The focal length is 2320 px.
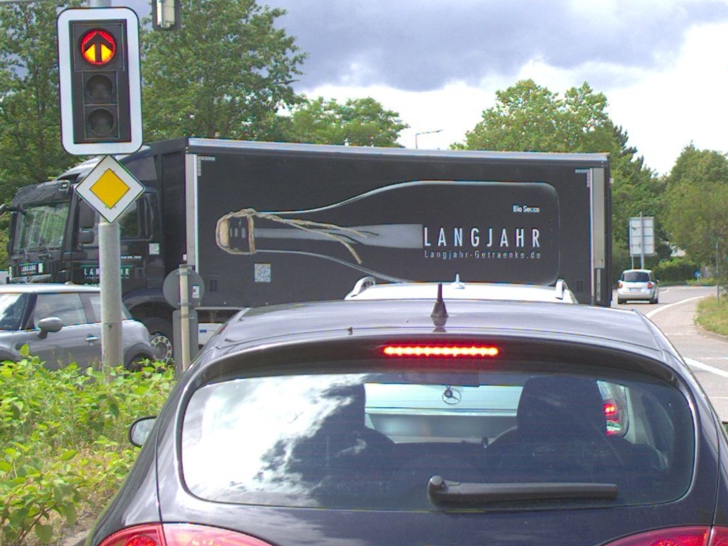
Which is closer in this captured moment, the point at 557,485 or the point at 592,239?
the point at 557,485

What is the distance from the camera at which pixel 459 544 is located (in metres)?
4.88

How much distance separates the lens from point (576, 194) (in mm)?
36523

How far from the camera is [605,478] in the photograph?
5344 mm

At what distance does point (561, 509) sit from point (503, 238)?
3087cm

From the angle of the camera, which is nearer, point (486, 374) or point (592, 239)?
point (486, 374)

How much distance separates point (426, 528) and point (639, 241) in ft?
106

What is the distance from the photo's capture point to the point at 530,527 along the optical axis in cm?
484

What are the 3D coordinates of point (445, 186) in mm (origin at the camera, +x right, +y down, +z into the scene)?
(1242, -1307, 35329)

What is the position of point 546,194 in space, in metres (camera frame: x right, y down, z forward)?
(2.87, -1.22, 36.36)

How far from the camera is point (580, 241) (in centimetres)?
3641

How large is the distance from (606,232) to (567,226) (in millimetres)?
909

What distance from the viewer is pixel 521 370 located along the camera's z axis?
16.2ft

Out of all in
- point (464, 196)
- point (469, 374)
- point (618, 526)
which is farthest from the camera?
point (464, 196)

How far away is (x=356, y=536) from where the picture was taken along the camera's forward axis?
497cm

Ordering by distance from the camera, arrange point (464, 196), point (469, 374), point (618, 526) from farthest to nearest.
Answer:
point (464, 196), point (469, 374), point (618, 526)

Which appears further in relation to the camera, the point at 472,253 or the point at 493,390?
the point at 472,253

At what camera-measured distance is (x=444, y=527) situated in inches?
192

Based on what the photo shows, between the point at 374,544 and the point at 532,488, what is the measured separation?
0.91 meters

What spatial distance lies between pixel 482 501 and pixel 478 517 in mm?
529

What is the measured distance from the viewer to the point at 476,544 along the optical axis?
4873 mm

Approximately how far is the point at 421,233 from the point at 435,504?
29.7 meters

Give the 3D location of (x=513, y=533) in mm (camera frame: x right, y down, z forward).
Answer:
(311, 539, 4807)
